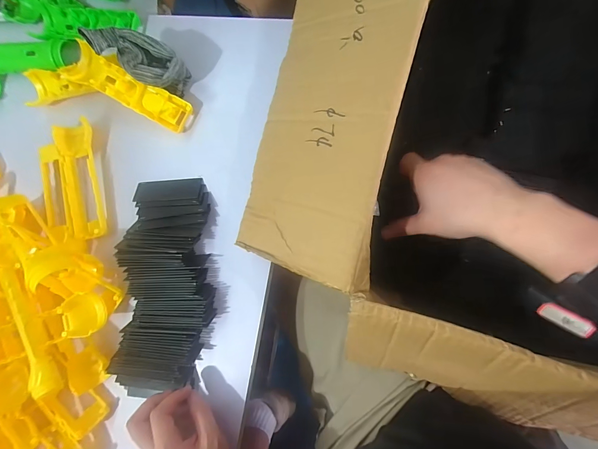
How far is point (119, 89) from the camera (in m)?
0.39
